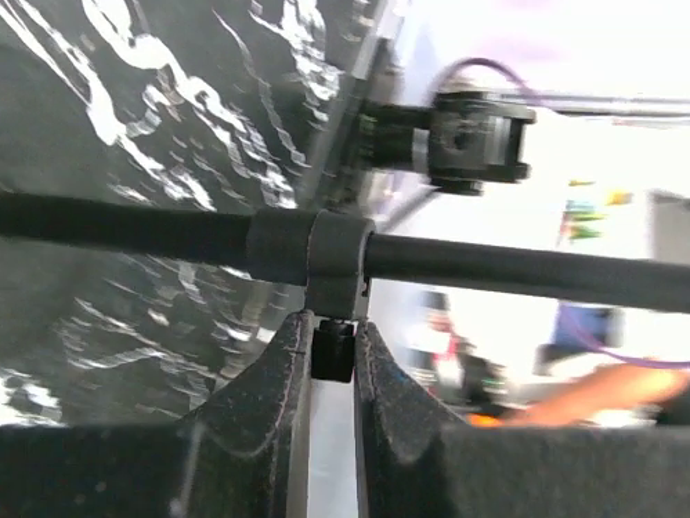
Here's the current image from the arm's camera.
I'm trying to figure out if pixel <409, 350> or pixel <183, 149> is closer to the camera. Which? pixel <183, 149>
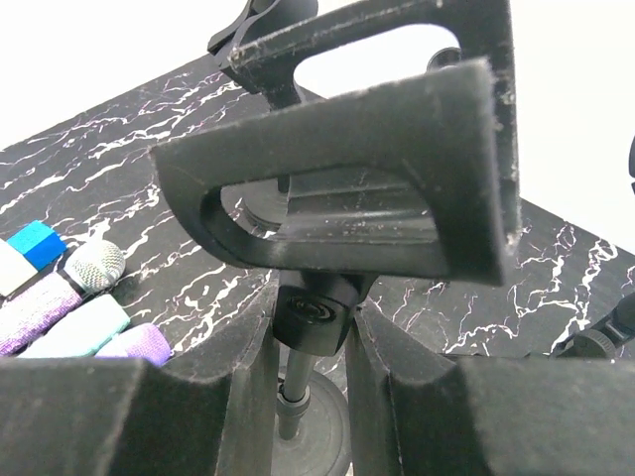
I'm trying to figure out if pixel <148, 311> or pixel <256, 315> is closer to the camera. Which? pixel <256, 315>
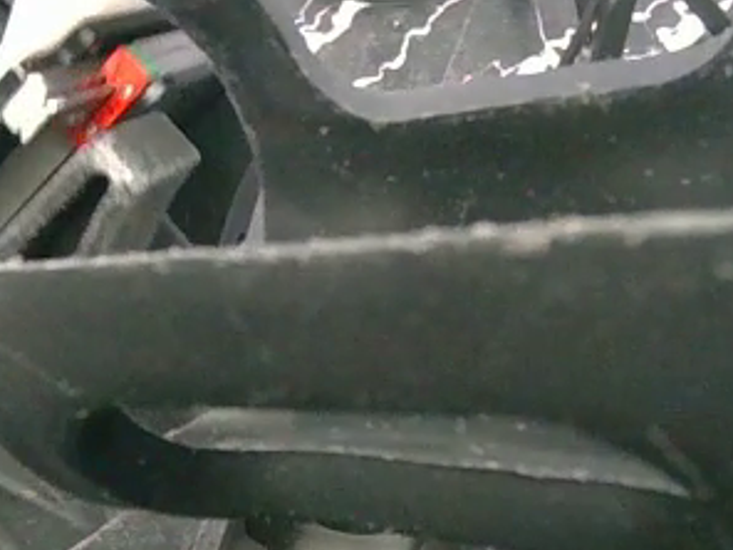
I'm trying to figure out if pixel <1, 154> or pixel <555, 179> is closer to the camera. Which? pixel <555, 179>
